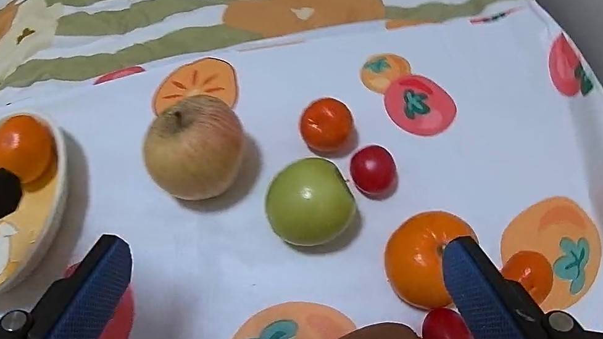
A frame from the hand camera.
With the gripper camera fixed, should the glossy orange mandarin @ (22, 145) be shifted right or left to centre it horizontally?

right

Which direction in the image, down or up, should the large orange mandarin @ (423, 259) be moved toward the round cream plate @ (57, 199)?

up

In the camera image, is the small red-orange tomato-like fruit @ (326, 124) up or down from the green round apple @ (309, 202)?

up

For the large yellow-pink apple @ (195, 154) to end up at the red cherry tomato @ (373, 167), does it shift right or left?

right

